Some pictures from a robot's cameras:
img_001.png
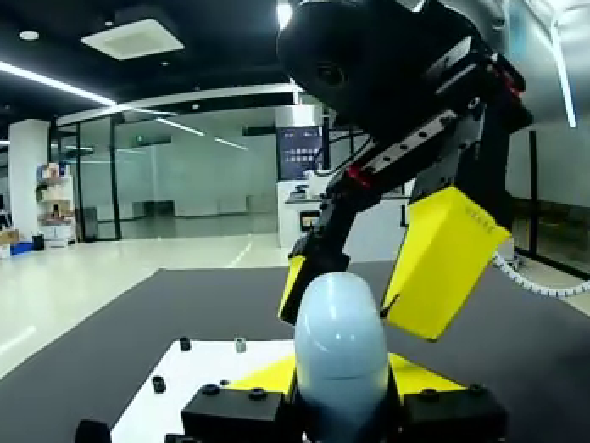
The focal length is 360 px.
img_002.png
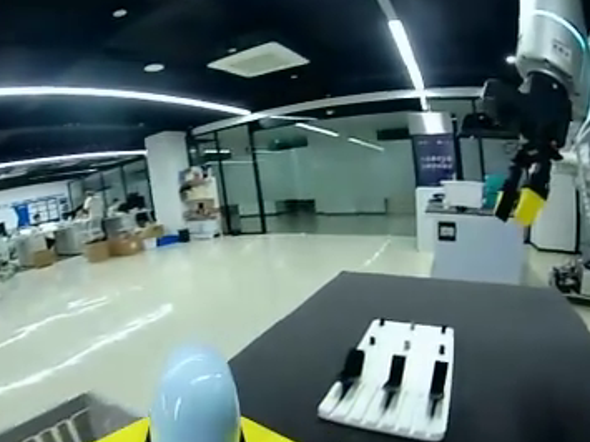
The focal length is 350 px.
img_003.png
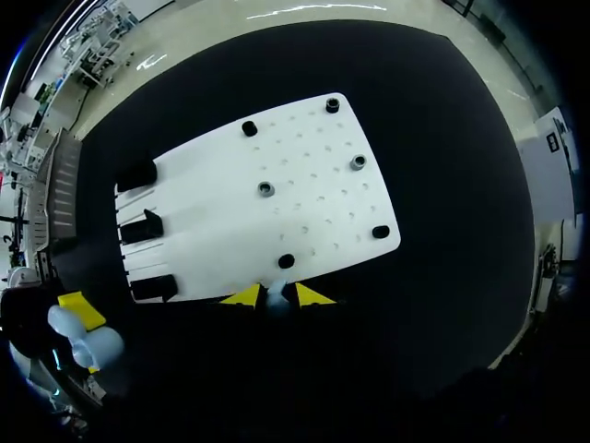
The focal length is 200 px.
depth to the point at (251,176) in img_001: 5.06 m
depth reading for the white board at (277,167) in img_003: 0.16 m
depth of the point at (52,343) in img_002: 2.20 m
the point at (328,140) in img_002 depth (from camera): 5.59 m
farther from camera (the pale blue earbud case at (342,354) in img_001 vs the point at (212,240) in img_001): the point at (212,240) in img_001
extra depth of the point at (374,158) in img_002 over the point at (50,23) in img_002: 3.05 m
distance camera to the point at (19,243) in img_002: 5.05 m
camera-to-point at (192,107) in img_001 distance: 5.17 m
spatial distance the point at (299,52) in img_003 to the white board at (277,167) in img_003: 0.17 m
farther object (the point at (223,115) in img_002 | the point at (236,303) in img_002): the point at (223,115) in img_002
